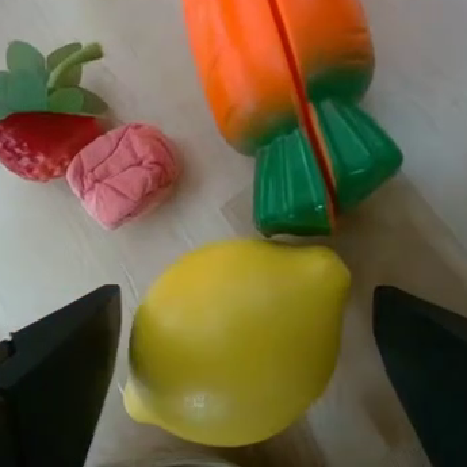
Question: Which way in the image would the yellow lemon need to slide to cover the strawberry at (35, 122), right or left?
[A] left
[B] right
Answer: A

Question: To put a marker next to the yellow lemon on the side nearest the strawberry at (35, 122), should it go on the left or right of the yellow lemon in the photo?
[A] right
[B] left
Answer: B

